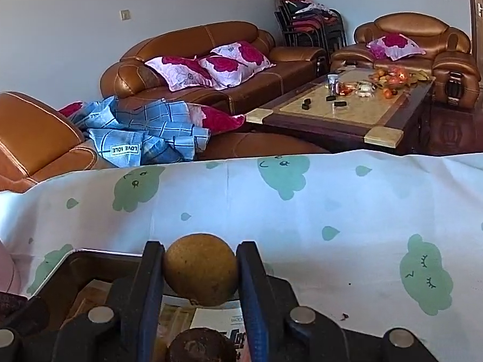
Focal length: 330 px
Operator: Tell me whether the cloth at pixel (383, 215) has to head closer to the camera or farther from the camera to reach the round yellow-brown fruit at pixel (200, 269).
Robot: closer
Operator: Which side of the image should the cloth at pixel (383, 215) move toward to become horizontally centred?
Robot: left
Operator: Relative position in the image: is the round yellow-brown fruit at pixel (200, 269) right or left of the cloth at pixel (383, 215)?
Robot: left
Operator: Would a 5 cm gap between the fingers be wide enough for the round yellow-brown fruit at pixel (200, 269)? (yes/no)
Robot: yes
